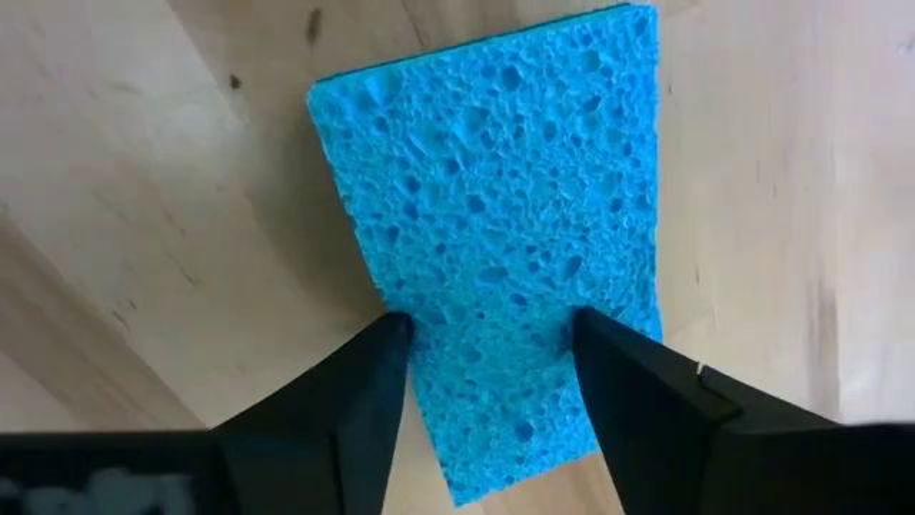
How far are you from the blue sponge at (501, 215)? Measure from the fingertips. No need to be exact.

33 millimeters

